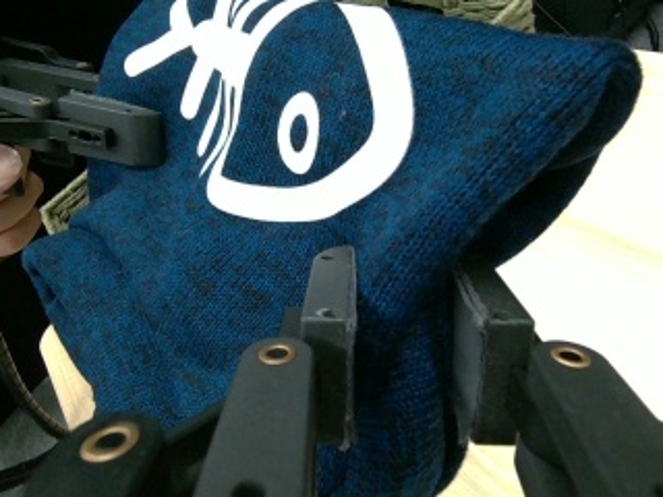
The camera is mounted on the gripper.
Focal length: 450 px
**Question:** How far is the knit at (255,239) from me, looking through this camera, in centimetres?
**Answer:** Depth: 13.5 centimetres.

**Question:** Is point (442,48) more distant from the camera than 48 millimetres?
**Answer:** yes

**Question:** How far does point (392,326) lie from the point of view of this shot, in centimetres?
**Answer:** Around 8.4 centimetres.

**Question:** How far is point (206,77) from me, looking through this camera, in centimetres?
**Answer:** Estimated at 17.5 centimetres.

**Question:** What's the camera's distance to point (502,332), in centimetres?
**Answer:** Estimated at 6.9 centimetres.

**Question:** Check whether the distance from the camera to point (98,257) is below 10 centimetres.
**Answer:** no

